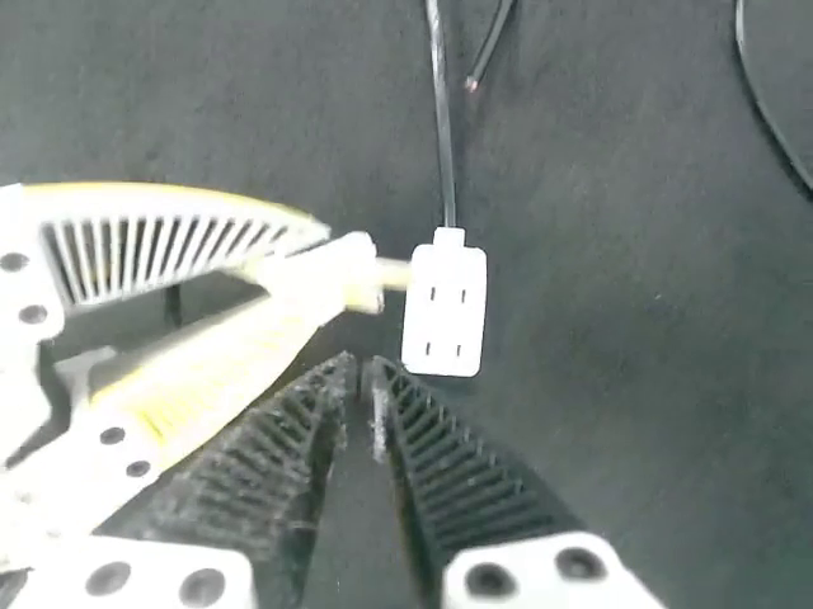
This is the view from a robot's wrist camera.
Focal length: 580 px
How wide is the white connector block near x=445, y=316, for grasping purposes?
30 mm
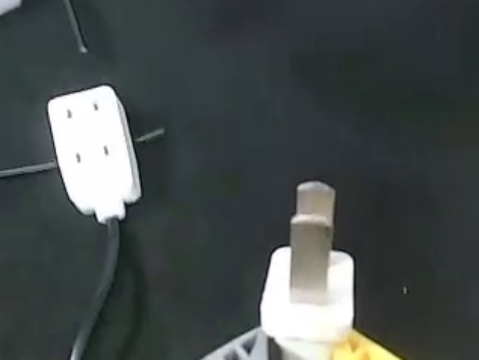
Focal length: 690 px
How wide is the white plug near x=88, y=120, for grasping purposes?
31 mm
